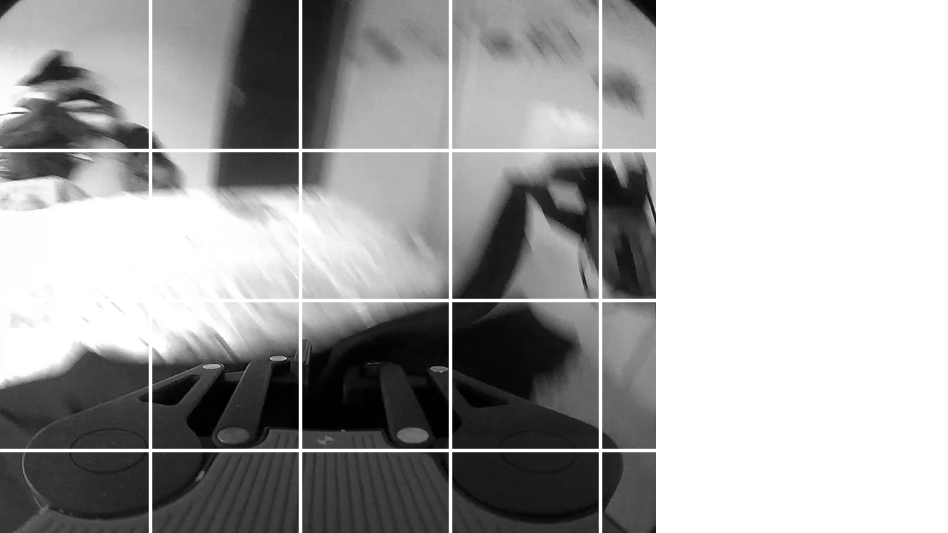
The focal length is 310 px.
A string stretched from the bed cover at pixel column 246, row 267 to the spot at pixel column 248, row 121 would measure 226.7 cm.
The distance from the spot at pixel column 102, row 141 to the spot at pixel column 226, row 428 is 217.3 cm.
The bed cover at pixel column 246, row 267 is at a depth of 36.9 cm.
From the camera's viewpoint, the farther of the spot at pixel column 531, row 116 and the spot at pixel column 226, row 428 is the spot at pixel column 531, row 116.
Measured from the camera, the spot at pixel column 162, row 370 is 18.0 cm away.
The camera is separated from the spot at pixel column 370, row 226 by 57.0 cm.
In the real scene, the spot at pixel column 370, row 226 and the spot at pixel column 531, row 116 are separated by 54.8 cm, point to point.
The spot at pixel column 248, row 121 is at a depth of 219.9 cm.
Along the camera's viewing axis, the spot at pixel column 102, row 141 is 144.1 cm out.
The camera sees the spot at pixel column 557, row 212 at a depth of 28.8 cm.
